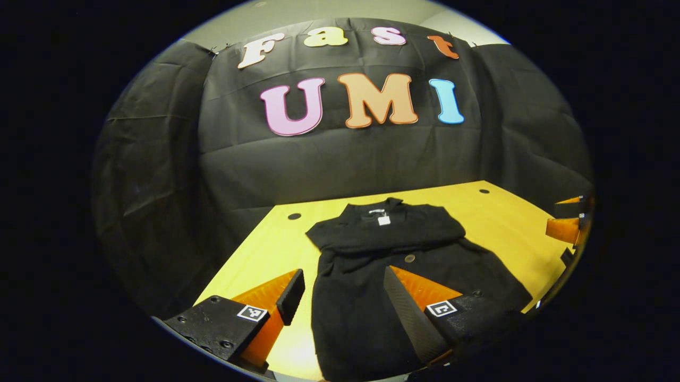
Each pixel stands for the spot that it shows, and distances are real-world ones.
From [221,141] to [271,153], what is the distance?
1.033ft

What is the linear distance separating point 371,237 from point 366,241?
0.018 m

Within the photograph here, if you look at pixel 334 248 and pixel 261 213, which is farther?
pixel 261 213

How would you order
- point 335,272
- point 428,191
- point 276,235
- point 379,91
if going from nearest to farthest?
point 335,272
point 276,235
point 379,91
point 428,191

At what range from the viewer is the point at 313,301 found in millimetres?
224

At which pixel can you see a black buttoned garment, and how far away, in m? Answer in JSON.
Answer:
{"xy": [372, 239], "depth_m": 0.342}

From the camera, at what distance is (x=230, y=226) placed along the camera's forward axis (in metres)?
0.789

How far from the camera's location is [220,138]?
652 millimetres

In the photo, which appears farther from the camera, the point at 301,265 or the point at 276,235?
the point at 276,235

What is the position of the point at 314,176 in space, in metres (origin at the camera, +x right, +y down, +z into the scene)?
(-0.110, -0.081, 0.713)

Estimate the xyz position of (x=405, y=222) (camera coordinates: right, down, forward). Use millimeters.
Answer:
(165, 83, 393)

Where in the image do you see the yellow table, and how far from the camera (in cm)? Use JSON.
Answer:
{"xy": [255, 254], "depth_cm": 37.8}

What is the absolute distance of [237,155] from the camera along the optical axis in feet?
2.225

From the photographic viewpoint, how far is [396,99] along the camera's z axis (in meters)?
0.578

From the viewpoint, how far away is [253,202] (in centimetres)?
74.8

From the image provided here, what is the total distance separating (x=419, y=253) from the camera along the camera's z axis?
0.990 ft

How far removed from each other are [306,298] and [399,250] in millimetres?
211

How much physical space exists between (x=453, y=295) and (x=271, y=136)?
0.784m

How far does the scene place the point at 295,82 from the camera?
0.577 metres
